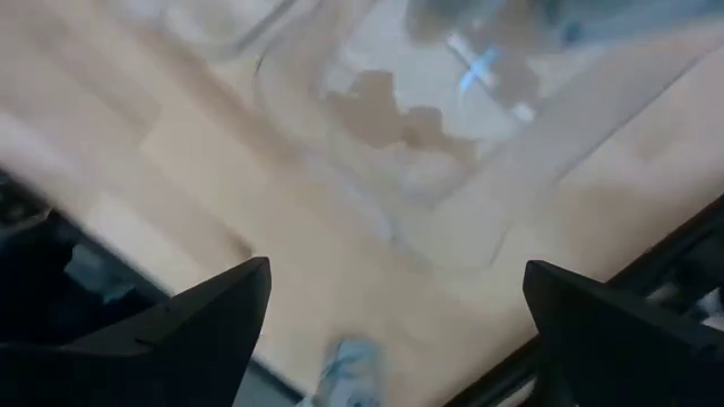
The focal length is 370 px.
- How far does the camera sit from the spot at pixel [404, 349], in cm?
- 36.0 centimeters.
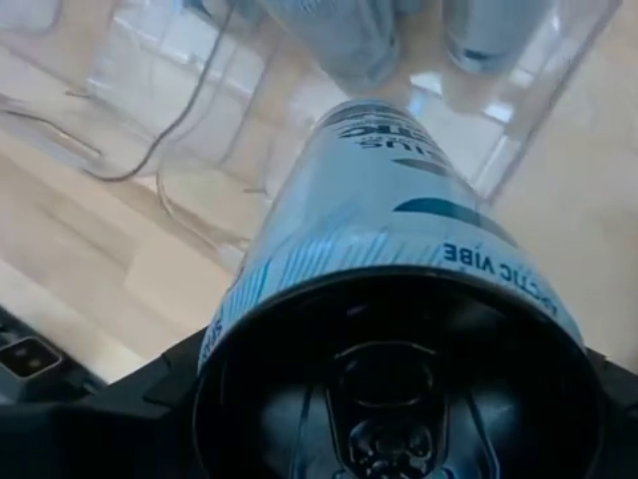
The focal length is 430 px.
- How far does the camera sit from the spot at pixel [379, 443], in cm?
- 7.2 centimeters.
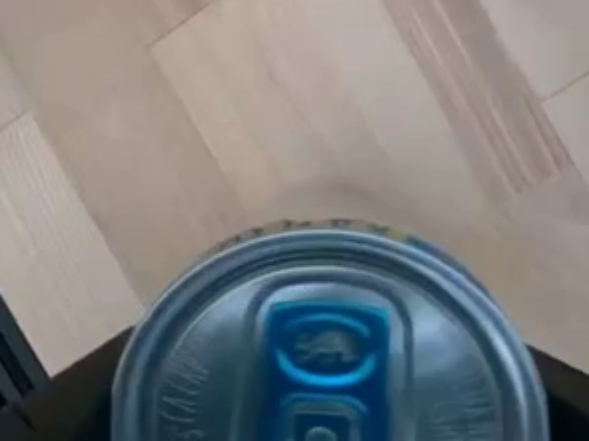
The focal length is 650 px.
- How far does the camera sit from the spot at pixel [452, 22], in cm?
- 19.9 centimeters.
